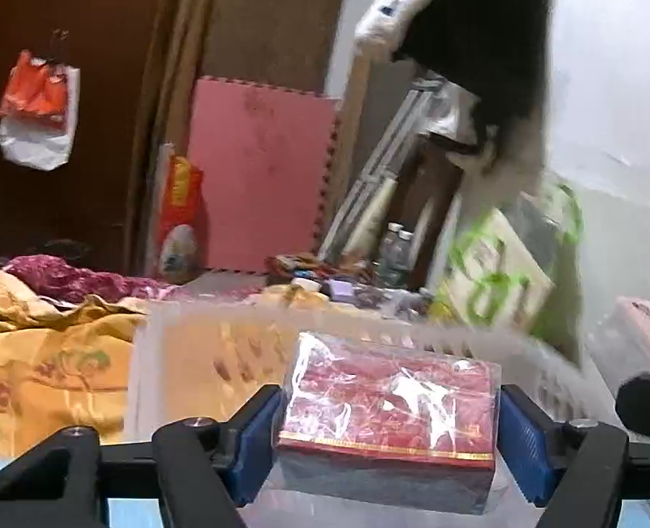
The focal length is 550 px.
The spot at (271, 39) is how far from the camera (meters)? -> 2.636
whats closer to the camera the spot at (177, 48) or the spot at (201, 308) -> spot at (201, 308)
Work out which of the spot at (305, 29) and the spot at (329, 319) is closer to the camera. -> spot at (329, 319)
